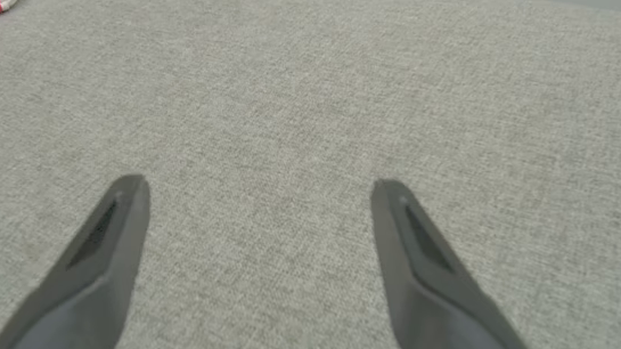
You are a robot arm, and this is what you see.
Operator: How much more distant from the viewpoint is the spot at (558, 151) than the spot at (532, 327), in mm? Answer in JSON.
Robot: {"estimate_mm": 49}
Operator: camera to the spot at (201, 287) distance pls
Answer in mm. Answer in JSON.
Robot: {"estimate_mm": 157}
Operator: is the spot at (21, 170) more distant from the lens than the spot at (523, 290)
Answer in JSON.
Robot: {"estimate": true}
